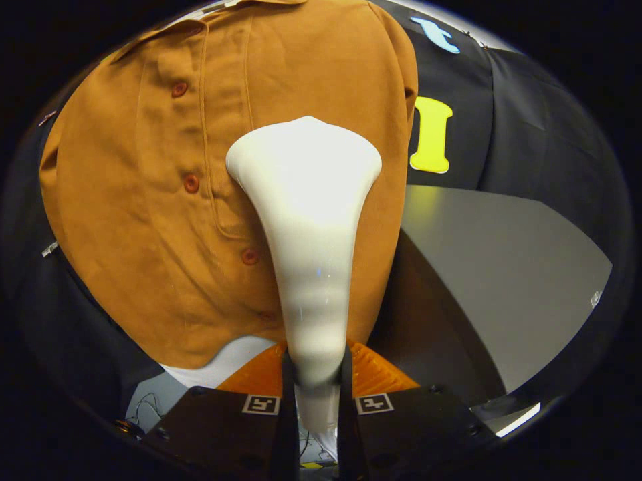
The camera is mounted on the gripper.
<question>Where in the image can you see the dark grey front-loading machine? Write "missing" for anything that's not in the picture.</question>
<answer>missing</answer>
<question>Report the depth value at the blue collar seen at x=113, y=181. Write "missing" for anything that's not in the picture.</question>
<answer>missing</answer>
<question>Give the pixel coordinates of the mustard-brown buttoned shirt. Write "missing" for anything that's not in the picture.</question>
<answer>x=167, y=200</answer>
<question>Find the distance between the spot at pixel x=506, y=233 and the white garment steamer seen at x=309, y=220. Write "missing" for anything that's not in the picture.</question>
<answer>roughly 0.219 m</answer>
